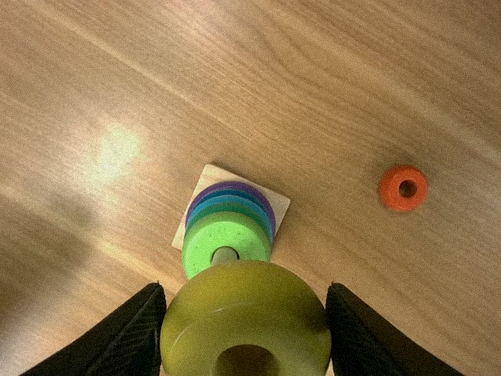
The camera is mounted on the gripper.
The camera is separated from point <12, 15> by 267 millimetres.
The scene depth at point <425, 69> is 284 millimetres.
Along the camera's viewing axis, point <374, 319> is 68 millimetres out.
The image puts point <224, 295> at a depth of 81 millimetres.
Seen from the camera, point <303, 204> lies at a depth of 296 millimetres.
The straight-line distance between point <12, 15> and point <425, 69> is 379 millimetres.
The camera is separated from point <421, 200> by 279 millimetres.
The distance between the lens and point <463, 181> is 299 millimetres.
